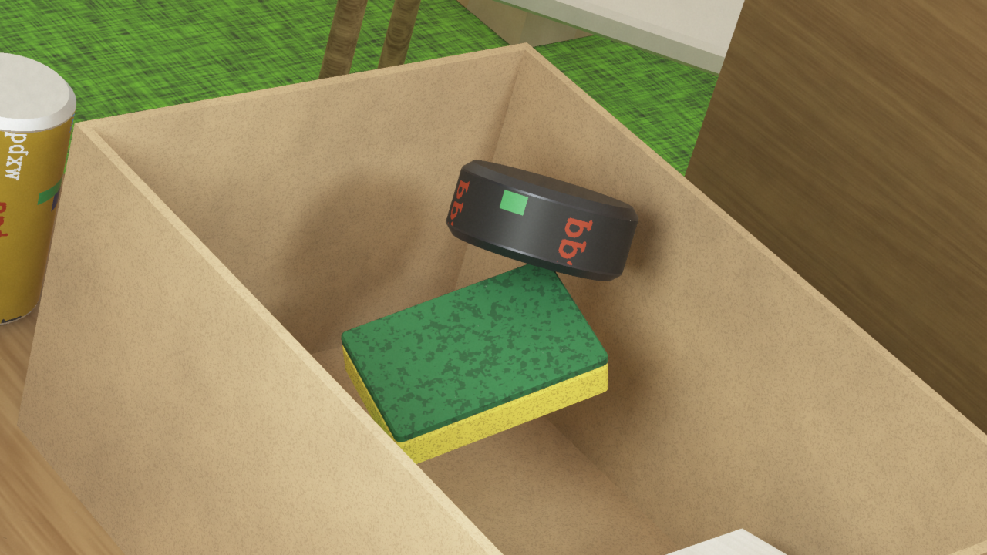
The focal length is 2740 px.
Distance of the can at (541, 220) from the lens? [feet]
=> ~4.0 feet
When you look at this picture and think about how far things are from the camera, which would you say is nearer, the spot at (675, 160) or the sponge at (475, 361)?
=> The sponge at (475, 361)
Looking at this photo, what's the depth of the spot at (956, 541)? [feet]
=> ~3.9 feet
